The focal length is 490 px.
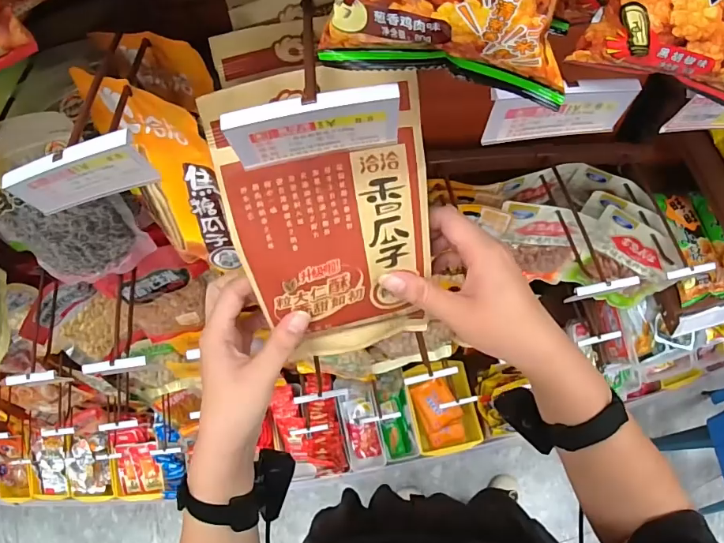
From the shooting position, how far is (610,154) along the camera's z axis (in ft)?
1.936

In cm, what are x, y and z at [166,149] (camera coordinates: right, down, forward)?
(-14.3, -8.6, 32.1)

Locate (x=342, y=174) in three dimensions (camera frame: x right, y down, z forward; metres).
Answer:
(-0.013, -0.060, 0.297)

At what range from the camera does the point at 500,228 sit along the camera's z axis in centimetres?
57.9

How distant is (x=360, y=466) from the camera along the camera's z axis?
1213 mm

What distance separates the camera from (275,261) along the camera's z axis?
1.046 ft

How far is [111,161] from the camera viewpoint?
20.4 cm

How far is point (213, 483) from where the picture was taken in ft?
1.148

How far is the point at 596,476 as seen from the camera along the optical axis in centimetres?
34.1

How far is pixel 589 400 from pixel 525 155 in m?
0.365

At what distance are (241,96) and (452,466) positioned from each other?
1346mm

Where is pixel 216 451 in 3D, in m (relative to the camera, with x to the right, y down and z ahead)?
(-0.119, 0.137, 0.350)

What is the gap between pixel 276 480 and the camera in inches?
16.16

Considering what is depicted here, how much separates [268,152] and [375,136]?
0.175 feet

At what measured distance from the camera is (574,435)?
0.337 metres
